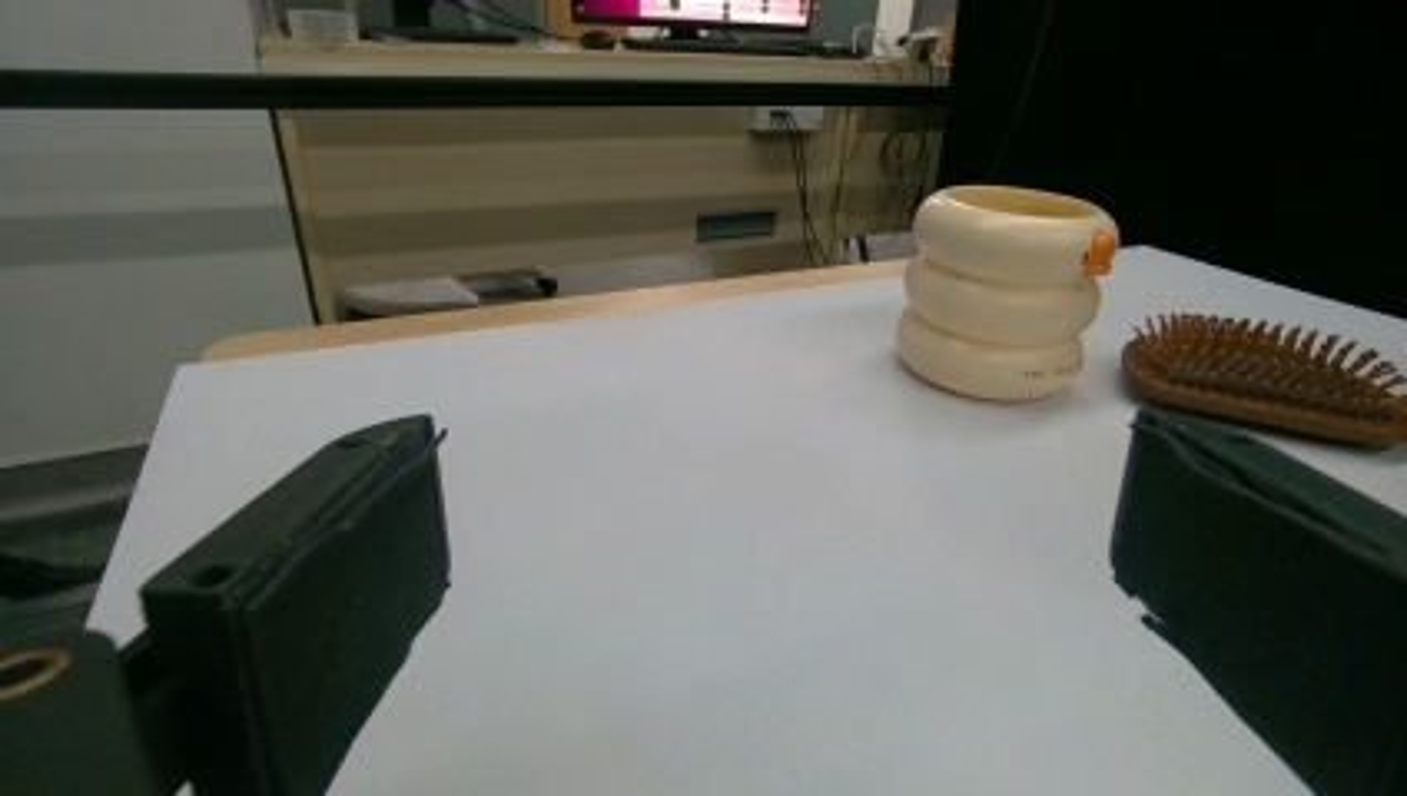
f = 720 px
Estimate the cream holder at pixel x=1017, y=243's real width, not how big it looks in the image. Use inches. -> 3.7 inches
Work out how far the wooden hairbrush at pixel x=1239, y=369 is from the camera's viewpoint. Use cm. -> 38.4 centimeters
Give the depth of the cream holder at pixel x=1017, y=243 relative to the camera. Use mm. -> 343 millimeters
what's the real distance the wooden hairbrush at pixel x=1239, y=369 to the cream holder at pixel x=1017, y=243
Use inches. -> 6.1 inches
